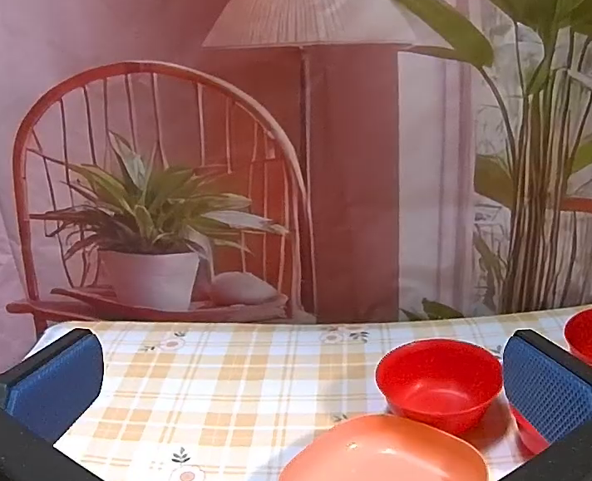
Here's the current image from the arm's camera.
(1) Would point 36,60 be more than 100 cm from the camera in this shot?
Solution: no
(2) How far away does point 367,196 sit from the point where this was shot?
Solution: 78.3 cm or so.
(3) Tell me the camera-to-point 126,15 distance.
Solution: 71.2 cm.
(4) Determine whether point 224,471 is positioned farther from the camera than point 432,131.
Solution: no
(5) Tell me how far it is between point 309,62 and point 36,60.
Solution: About 36.4 cm, straight-line.
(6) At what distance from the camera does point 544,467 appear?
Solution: Somewhere near 7.2 cm.
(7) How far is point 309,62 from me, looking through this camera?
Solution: I'd say 71.6 cm.
